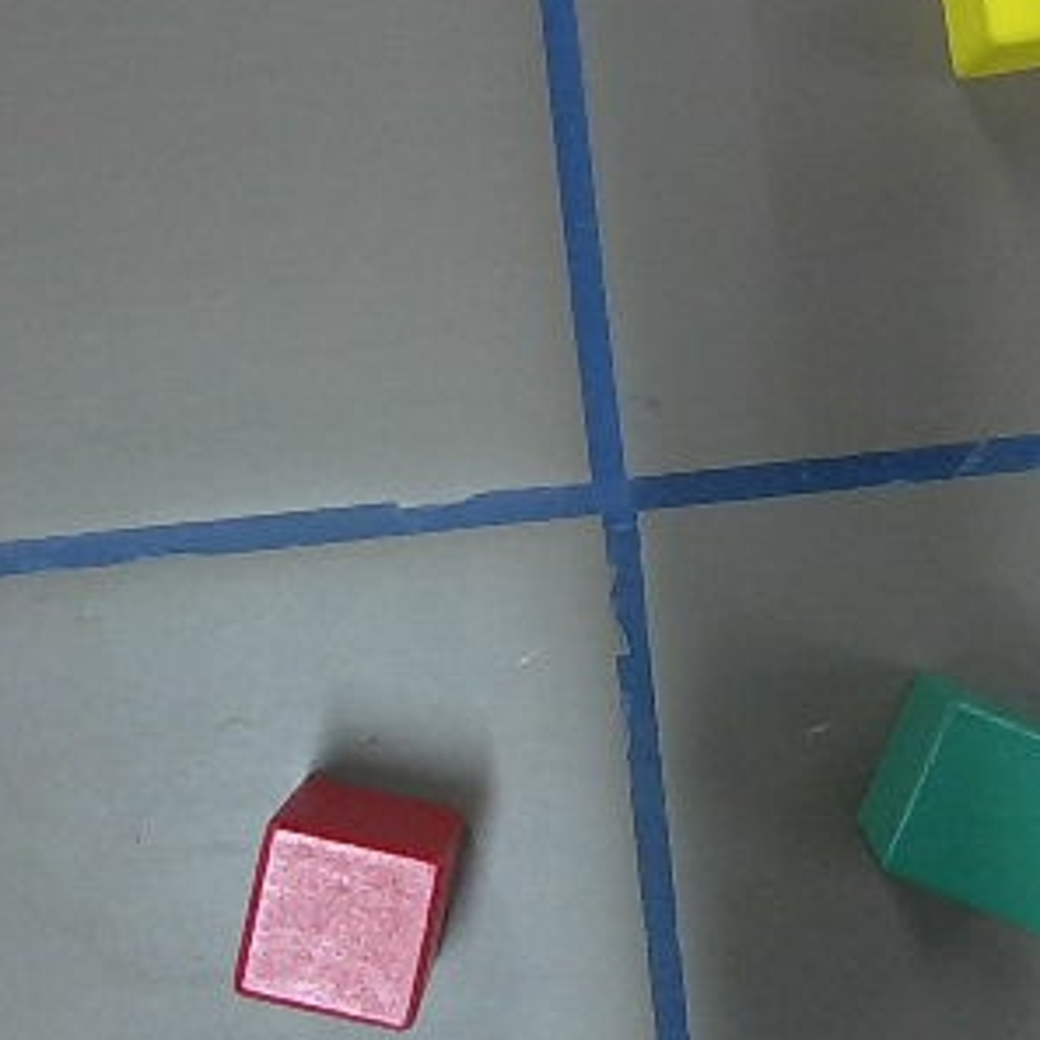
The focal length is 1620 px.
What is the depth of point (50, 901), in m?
0.48
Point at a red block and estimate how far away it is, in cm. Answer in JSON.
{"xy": [355, 859], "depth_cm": 42.9}
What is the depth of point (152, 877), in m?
0.48
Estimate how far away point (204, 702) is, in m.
0.48
